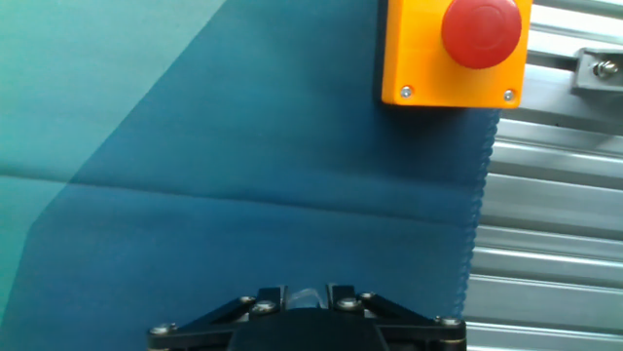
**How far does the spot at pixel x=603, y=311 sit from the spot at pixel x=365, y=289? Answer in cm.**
19.4 centimeters

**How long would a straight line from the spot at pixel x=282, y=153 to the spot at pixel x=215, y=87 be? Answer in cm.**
6.3 centimeters

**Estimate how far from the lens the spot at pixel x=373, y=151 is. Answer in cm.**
31.2 centimeters

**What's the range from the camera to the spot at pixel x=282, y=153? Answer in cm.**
30.7 centimeters

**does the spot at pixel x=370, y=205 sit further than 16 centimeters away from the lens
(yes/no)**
Yes

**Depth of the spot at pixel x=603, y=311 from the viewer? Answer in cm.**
35.0 centimeters

